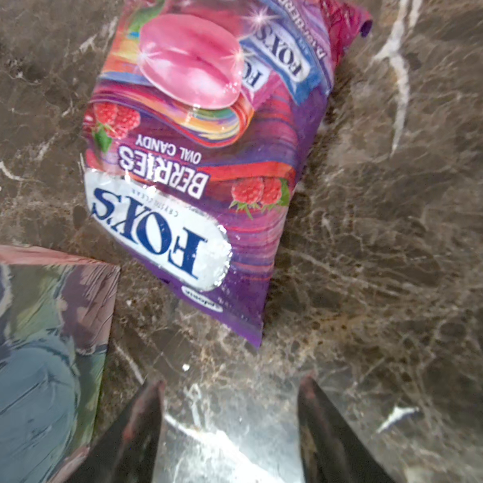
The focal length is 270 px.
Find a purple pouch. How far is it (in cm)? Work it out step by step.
Position in the image: (198, 167)
Opposite edges: (90, 99), (300, 174)
Size in the image = √((300 − 90)² + (174 − 99)²) = 223 px
True size ≈ 10.7 cm
Distance = focal length × true size / size in the image = 270 × 10.7 / 223 = 13.0 cm
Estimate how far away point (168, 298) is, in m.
0.16
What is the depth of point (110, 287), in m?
0.18
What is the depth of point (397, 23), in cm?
12.6
